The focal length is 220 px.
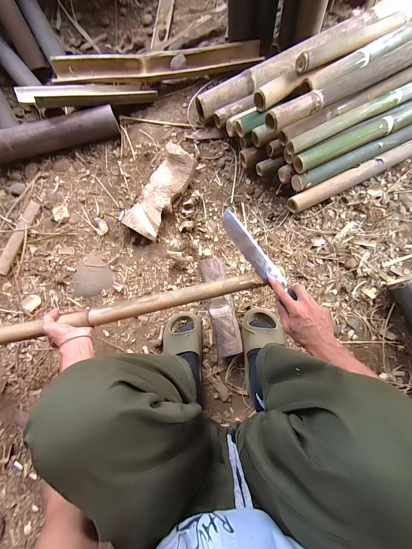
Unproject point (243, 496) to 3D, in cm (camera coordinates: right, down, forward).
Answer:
(5.3, 31.3, 30.9)

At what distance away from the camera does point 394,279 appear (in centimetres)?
63.5

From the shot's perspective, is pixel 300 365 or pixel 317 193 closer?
pixel 300 365

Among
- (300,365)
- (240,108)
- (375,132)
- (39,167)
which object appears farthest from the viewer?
(39,167)

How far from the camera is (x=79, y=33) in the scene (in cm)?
77.7

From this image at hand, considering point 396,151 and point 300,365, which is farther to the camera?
point 396,151

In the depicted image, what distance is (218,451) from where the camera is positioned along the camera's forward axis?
384 mm

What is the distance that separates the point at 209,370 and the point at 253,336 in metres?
0.163

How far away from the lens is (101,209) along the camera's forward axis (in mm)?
714

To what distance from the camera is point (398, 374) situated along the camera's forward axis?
609mm

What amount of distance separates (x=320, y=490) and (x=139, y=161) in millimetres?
843

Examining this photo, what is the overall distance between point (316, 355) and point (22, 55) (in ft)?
3.978

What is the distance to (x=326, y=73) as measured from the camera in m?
0.557

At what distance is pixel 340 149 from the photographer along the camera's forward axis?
56.9 cm

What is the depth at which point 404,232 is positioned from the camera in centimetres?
65.0

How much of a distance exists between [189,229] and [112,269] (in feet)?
0.885

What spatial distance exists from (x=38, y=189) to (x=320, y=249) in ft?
3.007

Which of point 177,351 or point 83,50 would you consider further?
point 83,50

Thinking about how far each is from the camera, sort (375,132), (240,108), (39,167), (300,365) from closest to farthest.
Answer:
(300,365), (375,132), (240,108), (39,167)

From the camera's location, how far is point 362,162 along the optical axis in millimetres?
625

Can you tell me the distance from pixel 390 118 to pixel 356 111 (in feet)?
0.295

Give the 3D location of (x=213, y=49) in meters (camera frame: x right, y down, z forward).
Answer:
(0.024, -0.722, 0.702)

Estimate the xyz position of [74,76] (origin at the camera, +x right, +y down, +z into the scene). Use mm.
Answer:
(-410, -621, 685)
